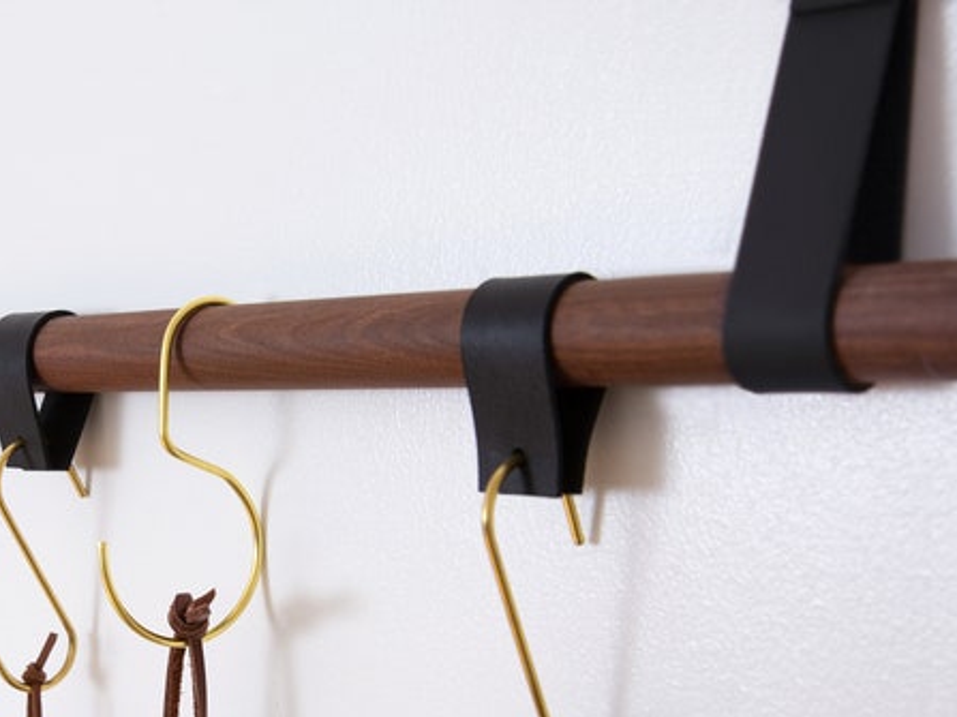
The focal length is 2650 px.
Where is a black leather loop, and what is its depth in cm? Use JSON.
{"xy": [523, 388], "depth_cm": 60.6}
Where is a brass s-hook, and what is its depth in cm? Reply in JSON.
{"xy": [517, 628], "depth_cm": 61.5}
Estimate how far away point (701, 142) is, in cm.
61.3
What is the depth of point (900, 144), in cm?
57.8
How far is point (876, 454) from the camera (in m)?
0.591
